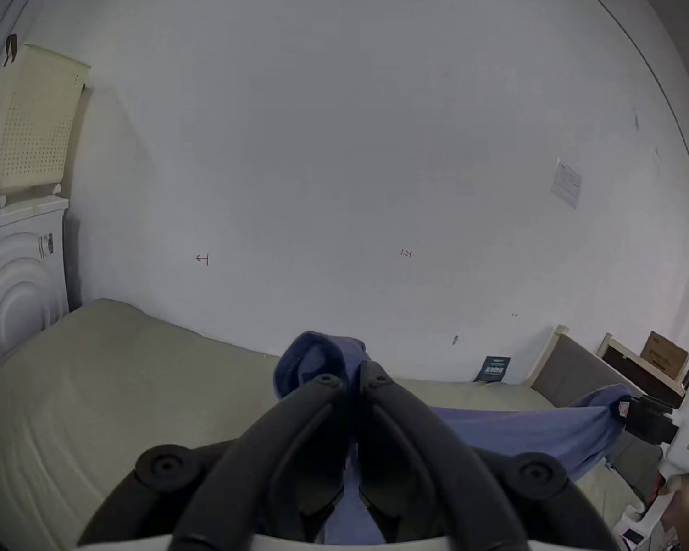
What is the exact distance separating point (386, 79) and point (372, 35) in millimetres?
173

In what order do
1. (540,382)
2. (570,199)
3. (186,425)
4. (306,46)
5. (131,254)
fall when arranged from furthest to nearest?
1. (540,382)
2. (570,199)
3. (131,254)
4. (306,46)
5. (186,425)

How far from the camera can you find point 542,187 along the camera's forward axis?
80.6 centimetres

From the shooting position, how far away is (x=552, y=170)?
787mm

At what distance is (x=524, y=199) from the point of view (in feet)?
2.671

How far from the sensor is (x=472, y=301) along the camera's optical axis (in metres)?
0.920

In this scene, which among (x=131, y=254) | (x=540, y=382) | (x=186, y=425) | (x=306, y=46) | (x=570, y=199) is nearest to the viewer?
(x=186, y=425)

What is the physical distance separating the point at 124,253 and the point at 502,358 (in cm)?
163.5

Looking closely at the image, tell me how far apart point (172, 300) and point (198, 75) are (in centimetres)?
75.1

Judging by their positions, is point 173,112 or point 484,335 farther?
point 484,335

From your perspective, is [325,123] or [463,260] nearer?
[325,123]

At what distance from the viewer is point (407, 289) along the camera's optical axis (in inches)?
34.19

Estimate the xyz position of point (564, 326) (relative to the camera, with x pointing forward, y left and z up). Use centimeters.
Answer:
(96.3, -107.5, -27.7)

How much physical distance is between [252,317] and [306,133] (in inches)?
24.00

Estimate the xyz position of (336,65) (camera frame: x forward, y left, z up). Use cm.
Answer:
(60.8, 3.1, 62.4)

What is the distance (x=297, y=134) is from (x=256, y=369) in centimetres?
72.8

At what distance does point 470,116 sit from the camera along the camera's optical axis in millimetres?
696

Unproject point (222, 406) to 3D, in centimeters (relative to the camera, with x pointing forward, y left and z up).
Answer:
(57.1, 31.3, -34.0)

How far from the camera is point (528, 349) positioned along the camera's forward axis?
3.480 ft

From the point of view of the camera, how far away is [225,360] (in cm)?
75.3

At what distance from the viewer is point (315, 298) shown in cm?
83.9

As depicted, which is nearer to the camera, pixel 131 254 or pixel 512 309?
pixel 131 254

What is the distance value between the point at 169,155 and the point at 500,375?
162.8 centimetres
